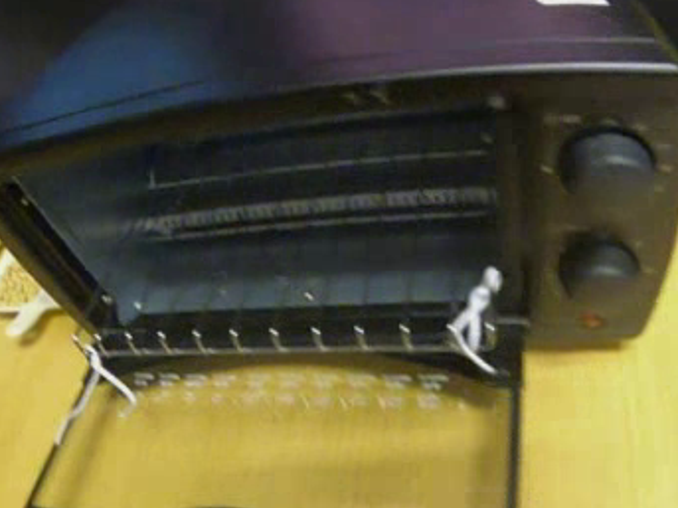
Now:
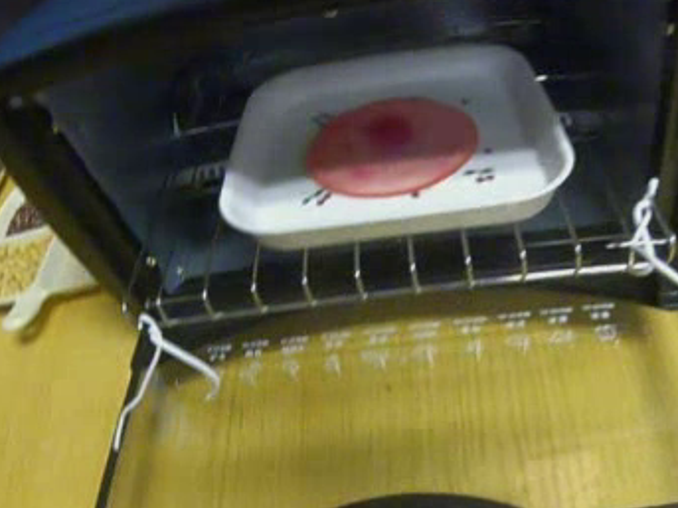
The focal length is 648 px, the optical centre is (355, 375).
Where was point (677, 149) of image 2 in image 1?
[513, 243]
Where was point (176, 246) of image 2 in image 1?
[134, 285]
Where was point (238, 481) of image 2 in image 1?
[149, 481]
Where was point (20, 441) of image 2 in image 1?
[4, 429]
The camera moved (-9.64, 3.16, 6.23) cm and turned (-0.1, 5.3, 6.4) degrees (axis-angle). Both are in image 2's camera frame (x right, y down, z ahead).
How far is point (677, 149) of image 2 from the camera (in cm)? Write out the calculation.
Match in image 1: (513, 243)
Lens distortion: too large to triangulate
Depth by eye ≈ 23.1 cm
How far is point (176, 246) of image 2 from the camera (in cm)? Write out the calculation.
Match in image 1: (134, 285)
Lens distortion: too large to triangulate
Depth by eye ≈ 33.2 cm
